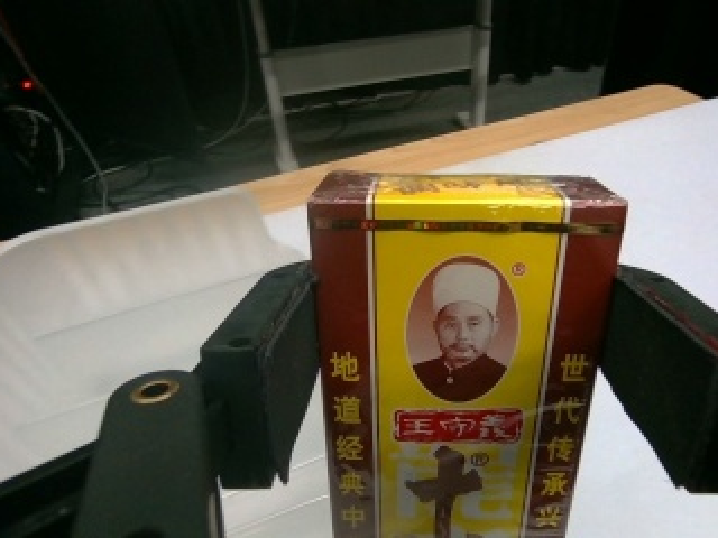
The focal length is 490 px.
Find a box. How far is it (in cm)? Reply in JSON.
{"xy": [463, 263], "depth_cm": 8.6}
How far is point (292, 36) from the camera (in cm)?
148.5
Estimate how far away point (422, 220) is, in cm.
8.4
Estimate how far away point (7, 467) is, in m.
0.19
